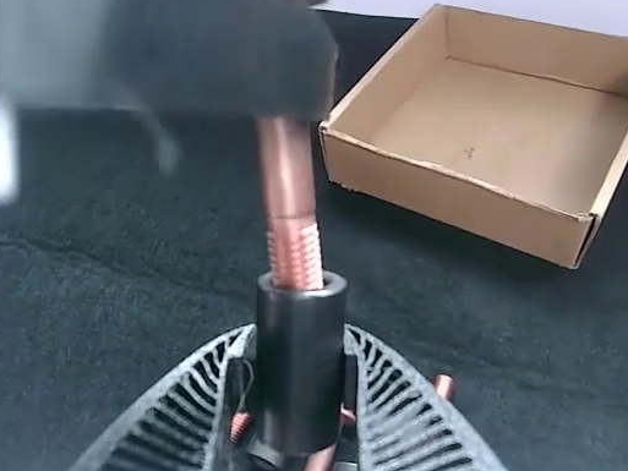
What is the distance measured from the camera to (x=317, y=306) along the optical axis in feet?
0.374

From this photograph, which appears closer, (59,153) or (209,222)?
(209,222)

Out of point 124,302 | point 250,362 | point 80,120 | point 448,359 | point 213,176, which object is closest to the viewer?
point 250,362

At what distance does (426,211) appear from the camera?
310mm

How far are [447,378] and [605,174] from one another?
0.528ft

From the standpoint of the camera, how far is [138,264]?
33.8 centimetres

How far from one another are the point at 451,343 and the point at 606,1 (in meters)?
0.291

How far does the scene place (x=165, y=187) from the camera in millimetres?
381

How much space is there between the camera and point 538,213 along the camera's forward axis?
0.266 m

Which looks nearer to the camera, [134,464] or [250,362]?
[134,464]

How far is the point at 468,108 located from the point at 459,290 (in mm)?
148

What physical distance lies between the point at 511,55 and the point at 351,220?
0.170 meters

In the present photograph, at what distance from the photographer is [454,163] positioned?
345 mm

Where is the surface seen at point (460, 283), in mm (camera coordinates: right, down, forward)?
(77, 25, 290)

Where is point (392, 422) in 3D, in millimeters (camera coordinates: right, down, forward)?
(14, 33, 98)

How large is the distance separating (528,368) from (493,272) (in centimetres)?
5.7

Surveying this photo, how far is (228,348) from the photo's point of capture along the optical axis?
0.394ft

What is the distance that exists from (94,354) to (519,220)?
0.232m

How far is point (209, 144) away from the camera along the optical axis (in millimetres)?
403

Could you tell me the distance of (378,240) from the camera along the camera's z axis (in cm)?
31.8

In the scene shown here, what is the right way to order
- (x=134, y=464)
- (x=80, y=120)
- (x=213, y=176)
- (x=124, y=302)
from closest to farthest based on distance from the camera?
1. (x=134, y=464)
2. (x=124, y=302)
3. (x=213, y=176)
4. (x=80, y=120)

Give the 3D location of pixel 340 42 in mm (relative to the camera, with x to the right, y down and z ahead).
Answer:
(22, -157, 458)

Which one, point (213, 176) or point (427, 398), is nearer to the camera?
point (427, 398)
